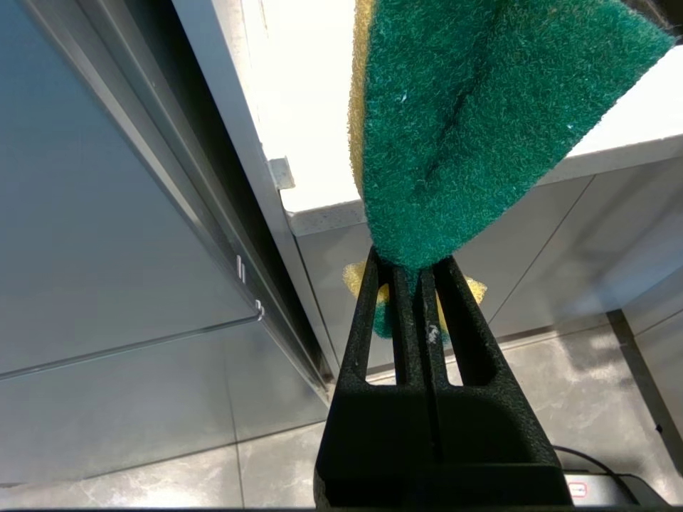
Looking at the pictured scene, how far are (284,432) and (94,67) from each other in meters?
1.006

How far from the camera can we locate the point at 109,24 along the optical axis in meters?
0.204

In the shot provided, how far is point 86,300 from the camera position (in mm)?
330

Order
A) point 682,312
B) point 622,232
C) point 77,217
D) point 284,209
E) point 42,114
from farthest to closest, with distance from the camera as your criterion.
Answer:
point 682,312
point 622,232
point 284,209
point 77,217
point 42,114

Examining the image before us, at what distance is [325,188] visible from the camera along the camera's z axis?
1.294 ft

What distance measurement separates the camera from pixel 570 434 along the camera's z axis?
1.016 metres

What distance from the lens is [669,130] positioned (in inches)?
15.04

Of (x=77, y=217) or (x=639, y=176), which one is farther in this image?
(x=639, y=176)

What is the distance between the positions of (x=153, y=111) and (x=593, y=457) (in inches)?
44.20

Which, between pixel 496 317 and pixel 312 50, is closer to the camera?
pixel 312 50

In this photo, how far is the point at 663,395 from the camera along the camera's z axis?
0.984m

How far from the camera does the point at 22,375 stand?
1.419 feet

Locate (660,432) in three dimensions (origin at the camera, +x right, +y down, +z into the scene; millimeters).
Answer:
(730, 405, 1002)

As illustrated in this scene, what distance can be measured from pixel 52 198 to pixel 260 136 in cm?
15.2

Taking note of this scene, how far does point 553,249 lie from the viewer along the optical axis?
2.107ft

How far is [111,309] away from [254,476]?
826mm

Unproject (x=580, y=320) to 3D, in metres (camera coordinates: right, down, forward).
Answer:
(0.584, 0.157, 1.093)

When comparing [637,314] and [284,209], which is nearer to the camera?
[284,209]

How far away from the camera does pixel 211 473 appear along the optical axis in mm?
1048

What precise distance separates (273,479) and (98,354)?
29.14 inches

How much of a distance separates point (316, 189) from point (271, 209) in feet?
0.139

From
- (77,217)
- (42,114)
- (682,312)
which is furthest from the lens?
(682,312)

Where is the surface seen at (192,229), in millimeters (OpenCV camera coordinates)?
(-88, -16, 283)
